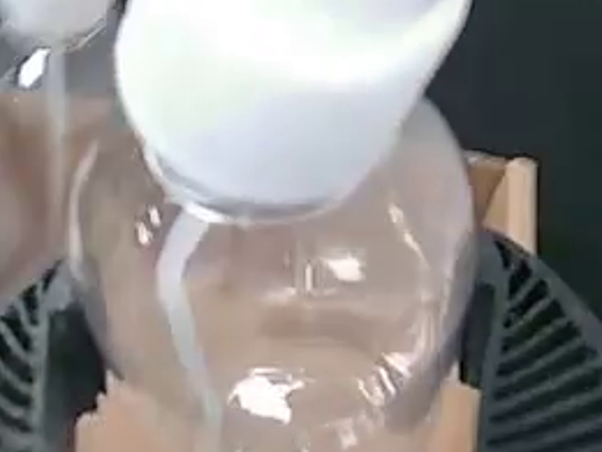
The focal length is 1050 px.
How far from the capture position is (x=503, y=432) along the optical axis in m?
0.101

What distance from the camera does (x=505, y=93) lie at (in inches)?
13.80

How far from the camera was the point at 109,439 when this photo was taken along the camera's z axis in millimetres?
269

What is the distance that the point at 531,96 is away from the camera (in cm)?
35.0

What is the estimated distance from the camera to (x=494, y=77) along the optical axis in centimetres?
35.5

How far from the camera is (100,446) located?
0.267 metres

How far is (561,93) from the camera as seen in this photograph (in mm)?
352

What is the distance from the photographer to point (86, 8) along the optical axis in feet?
0.673

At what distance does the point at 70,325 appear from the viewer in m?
0.118
